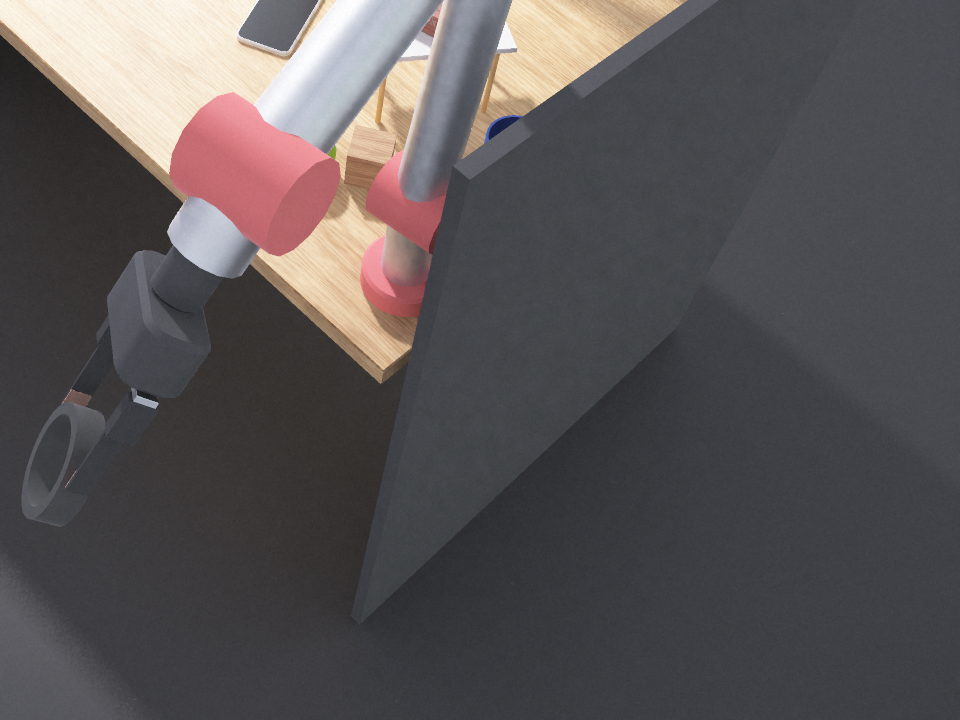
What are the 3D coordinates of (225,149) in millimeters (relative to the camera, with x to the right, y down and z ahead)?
(-171, -142, 780)

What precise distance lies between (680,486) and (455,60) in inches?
49.49

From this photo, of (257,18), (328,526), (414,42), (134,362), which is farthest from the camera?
(328,526)

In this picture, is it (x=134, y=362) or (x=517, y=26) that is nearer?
(x=134, y=362)

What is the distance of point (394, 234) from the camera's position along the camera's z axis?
1.291m

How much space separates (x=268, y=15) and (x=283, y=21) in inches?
0.89

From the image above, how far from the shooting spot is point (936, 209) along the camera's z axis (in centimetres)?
267.1

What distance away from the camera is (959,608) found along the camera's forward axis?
2131 millimetres

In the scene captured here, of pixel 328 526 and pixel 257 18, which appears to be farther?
pixel 328 526

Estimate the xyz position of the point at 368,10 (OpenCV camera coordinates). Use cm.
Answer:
(-8.0, -25.2, 83.5)

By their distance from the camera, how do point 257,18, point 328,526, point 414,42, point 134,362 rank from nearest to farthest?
1. point 134,362
2. point 414,42
3. point 257,18
4. point 328,526

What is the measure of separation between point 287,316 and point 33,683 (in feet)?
2.597

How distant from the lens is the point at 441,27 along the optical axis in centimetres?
108.4

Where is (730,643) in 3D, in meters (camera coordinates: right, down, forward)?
(0.436, 0.494, 2.017)

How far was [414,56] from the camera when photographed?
4.691 feet

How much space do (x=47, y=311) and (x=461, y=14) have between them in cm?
134.8

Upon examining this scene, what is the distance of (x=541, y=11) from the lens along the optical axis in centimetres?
170.3

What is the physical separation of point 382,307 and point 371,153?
0.206m

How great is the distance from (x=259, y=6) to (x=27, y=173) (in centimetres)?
91.6

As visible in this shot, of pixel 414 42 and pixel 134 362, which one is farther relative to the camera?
pixel 414 42

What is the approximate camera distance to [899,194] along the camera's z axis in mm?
2676

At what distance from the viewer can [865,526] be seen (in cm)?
218.9

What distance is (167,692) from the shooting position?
1812 millimetres
